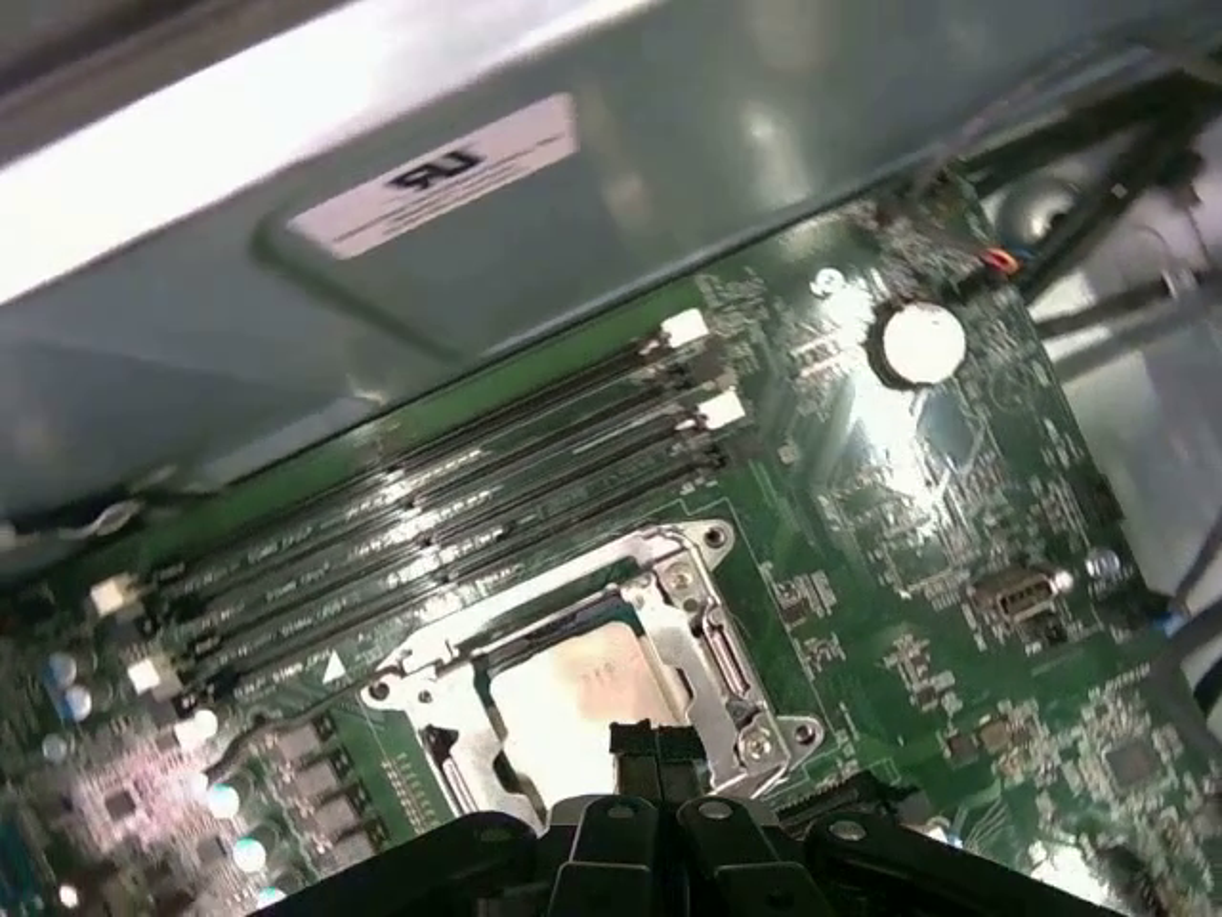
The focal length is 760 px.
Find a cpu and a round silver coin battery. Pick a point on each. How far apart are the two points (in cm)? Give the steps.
Cpu: at (575, 690), depth ≈ 18.7 cm
Round silver coin battery: at (921, 342), depth ≈ 18.6 cm
Offset across the image ≈ 12.1 cm
Depth offset = 18.7 - 18.6 = 0.1 cm
Distance = sqrt(offset across the image^2 + depth offset^2) = sqrt(12.1^2 + 0.1^2) = 12.1 cm
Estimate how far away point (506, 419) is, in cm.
19.0
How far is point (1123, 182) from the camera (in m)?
0.20
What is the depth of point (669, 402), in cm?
18.7
